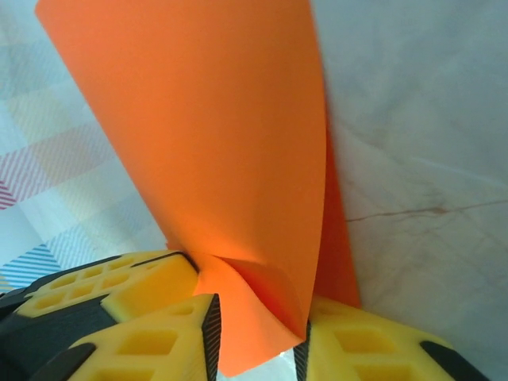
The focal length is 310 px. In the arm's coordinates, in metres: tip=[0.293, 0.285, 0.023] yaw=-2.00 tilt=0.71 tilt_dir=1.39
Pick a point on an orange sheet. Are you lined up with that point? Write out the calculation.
Orange sheet: pixel (203, 93)
Going straight down, the gripper lands at: (273, 290)
Gap right in the image ~ -0.026 m
Gap up in the image ~ 0.057 m
Image right, in the arm's axes = (cos(yaw), sin(yaw)) = (cos(-2.00), sin(-2.00)) = (-0.416, -0.909)
Image up, in the arm's axes = (-sin(yaw), cos(yaw)) = (0.909, -0.416)
Move = gap right * image right + gap up * image up = -0.026 * (-0.416, -0.909) + 0.057 * (0.909, -0.416) = (0.063, 0.000) m
Target = tip + move = (0.293, 0.285) + (0.063, 0.000) = (0.356, 0.285) m
Distance to move = sqrt(0.063**2 + 0.000**2) = 0.063 m
Lined up (within 0.02 m)? 0.063 >= 0.02, so no
